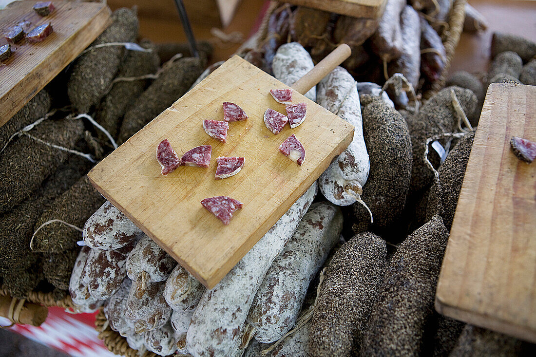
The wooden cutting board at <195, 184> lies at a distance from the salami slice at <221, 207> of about 1.6 in.
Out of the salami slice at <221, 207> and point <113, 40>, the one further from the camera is point <113, 40>.
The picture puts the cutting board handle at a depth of 20.9 in.
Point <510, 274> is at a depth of 13.7 in.
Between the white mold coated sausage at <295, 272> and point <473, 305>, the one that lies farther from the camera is the white mold coated sausage at <295, 272>.
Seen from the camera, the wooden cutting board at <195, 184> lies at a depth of 17.1 in.
